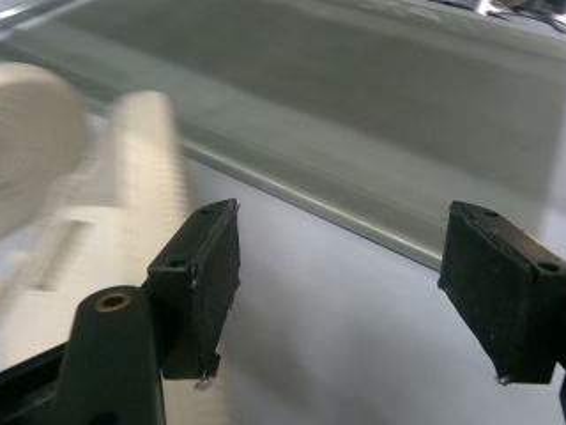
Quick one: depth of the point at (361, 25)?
Roughly 341 mm.
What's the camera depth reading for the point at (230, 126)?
Roughly 254 mm.
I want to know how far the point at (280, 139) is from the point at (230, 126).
Roughly 35 mm.
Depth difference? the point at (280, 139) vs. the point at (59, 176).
Roughly 41 mm.
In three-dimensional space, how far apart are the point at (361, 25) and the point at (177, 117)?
Roughly 193 mm.
